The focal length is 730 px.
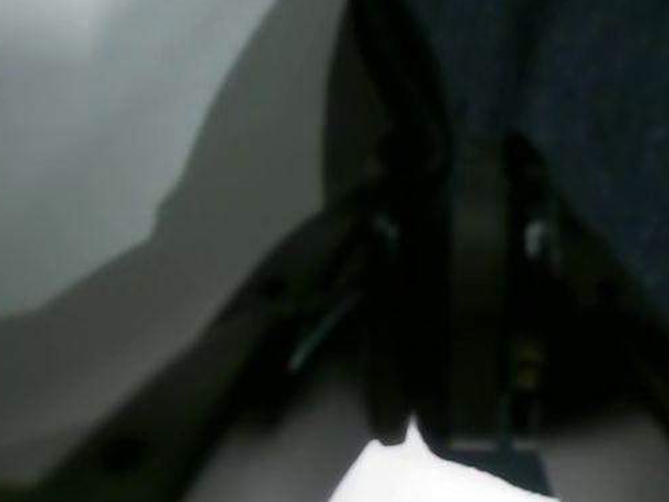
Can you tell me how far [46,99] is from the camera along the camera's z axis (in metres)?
0.11

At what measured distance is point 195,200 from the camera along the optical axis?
0.386ft

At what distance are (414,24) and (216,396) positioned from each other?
7.2cm

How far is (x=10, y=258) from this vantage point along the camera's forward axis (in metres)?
0.11

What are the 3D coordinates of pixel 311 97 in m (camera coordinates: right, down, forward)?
(-0.003, -0.026, 0.121)

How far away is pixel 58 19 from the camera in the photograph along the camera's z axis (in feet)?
0.36

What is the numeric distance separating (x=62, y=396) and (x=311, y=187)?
48 millimetres

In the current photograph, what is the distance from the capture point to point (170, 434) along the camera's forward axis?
0.224 feet

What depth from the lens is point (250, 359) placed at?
0.252ft

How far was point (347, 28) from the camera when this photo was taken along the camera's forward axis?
0.12m

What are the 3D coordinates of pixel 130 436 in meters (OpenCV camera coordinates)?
(-0.017, 0.016, 0.069)

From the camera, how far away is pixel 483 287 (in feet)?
0.31

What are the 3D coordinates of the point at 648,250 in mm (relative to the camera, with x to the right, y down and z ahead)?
(63, 0, 139)

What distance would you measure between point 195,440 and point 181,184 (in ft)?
0.19

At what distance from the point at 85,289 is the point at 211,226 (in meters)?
0.02

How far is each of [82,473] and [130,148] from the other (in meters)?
0.06

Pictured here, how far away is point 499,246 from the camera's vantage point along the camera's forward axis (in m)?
0.10
